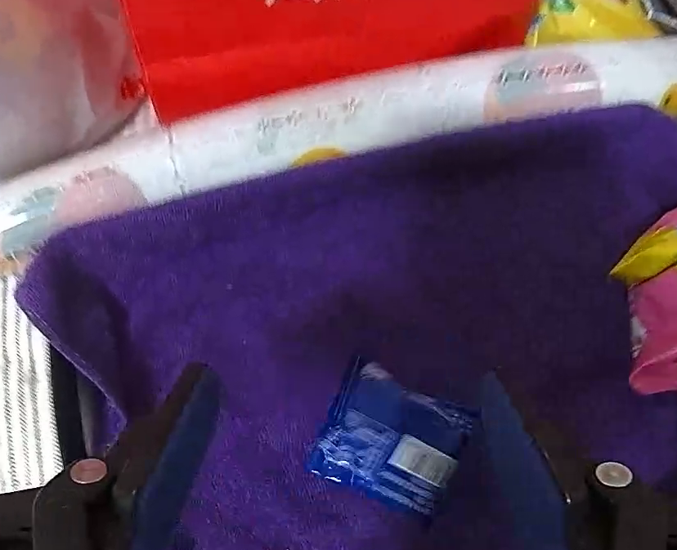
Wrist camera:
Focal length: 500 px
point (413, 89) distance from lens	0.22 meters.
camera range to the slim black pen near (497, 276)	No slim black pen in view.
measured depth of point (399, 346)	0.21 meters.
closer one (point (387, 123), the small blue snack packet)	The small blue snack packet.
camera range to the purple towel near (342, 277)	0.22 meters.
